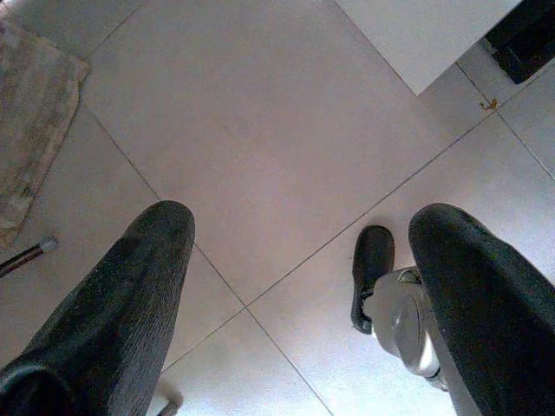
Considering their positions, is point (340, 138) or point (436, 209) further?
point (340, 138)

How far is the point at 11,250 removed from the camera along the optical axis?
67.3 centimetres

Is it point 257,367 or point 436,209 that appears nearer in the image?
point 436,209

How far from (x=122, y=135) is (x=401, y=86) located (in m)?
0.513

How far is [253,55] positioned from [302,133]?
0.547 ft

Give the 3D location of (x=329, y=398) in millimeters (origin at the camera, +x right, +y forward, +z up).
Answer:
(90, 621, -343)

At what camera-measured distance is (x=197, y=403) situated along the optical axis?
646 millimetres

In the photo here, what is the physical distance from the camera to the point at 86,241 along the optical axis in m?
0.664

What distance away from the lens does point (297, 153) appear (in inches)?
24.51

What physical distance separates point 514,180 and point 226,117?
19.89 inches

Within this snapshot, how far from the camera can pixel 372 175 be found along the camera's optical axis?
61.0cm

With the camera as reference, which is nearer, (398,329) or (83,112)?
(398,329)

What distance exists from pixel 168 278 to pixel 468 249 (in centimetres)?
6.7

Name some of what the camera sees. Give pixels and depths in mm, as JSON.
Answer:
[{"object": "tiled floor", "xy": [287, 156], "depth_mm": 624}]

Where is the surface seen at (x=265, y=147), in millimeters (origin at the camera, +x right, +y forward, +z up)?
(-24, 628, 103)

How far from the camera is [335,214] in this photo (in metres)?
0.617

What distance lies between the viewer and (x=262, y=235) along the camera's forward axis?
0.630m

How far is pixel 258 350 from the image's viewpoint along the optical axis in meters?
0.633
